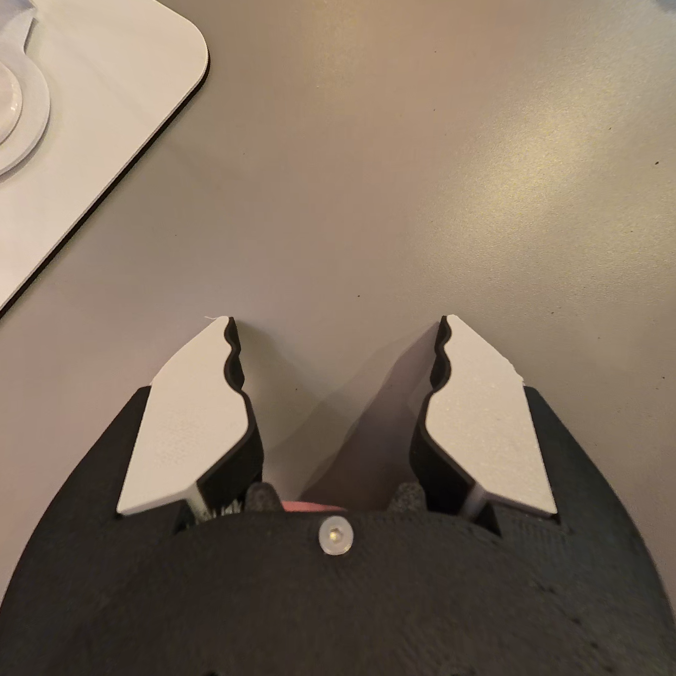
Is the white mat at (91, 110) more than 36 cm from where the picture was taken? no
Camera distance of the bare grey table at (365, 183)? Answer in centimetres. roughly 15.2 cm
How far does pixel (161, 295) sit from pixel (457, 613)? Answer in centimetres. roughly 16.0 cm
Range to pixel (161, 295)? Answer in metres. roughly 0.143 m
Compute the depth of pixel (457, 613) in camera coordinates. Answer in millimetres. roughly 41 mm
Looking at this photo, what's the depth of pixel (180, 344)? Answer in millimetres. roughly 140 mm
